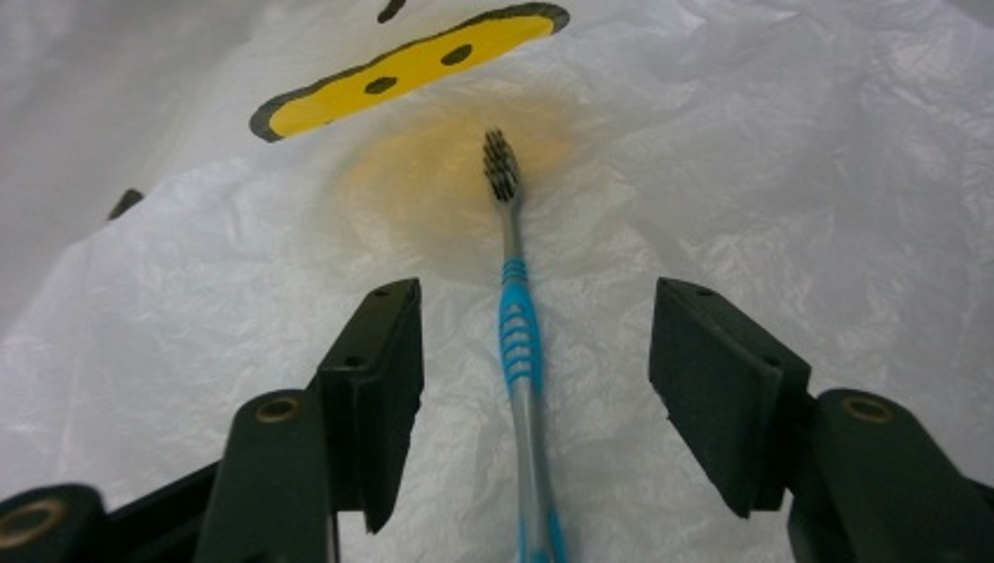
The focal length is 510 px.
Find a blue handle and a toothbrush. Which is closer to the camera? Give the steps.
Blue handle: at (519, 322), depth ≈ 16.6 cm
Toothbrush: at (540, 533), depth ≈ 13.6 cm
Comparison: 13.6 < 16.6
Answer: toothbrush
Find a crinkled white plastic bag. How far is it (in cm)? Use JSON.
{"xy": [751, 139], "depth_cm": 19.2}
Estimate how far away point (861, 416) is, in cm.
6.5
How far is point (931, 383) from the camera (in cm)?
14.4
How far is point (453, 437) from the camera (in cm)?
15.7
